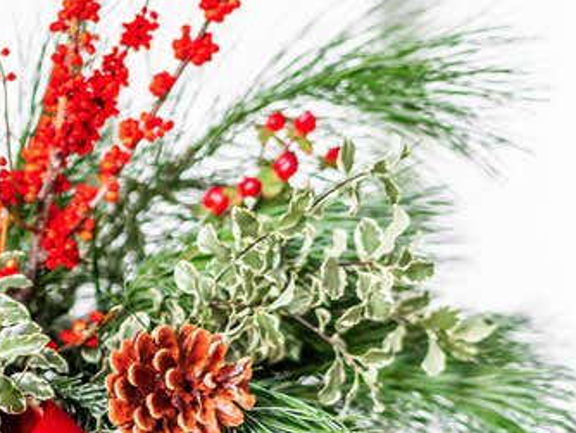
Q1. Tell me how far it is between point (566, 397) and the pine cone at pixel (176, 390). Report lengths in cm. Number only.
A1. 23.4

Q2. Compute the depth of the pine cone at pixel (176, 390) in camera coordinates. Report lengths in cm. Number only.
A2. 103.5

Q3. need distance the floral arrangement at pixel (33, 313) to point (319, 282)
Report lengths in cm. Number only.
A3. 16.5

